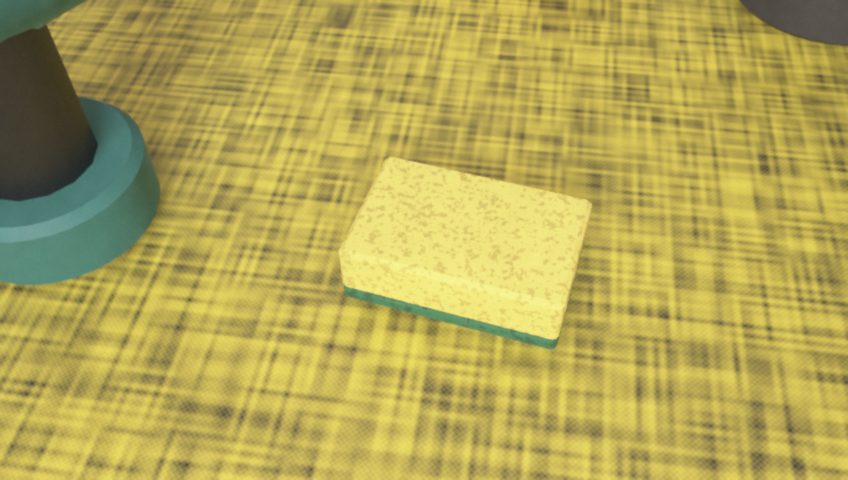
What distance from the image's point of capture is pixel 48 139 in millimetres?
314

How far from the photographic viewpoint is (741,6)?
46.5 cm

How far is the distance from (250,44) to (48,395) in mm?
221

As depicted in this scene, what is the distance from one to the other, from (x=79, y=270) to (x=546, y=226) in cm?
19.1

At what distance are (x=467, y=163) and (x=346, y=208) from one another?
62 millimetres

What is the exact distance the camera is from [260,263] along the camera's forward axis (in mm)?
349

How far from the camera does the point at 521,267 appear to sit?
309mm

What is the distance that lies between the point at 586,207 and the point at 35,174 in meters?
0.215

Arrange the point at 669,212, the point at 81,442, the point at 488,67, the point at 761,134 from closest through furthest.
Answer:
1. the point at 81,442
2. the point at 669,212
3. the point at 761,134
4. the point at 488,67

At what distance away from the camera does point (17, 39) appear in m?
0.285

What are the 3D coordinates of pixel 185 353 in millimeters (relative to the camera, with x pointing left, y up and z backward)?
(93, -44, -321)

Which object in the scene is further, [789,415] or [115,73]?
[115,73]

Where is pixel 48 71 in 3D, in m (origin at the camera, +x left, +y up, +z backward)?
(0.138, 0.062, -0.303)

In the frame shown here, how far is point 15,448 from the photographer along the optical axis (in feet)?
0.970

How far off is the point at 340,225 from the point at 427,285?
0.067 meters

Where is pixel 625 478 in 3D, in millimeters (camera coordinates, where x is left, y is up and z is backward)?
(-69, -82, -285)

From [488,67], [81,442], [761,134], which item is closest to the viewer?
[81,442]

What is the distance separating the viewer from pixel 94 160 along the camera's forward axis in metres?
0.341

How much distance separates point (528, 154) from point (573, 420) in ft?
0.456

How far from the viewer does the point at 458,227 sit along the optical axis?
0.322 meters

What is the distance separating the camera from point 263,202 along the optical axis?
0.372 m
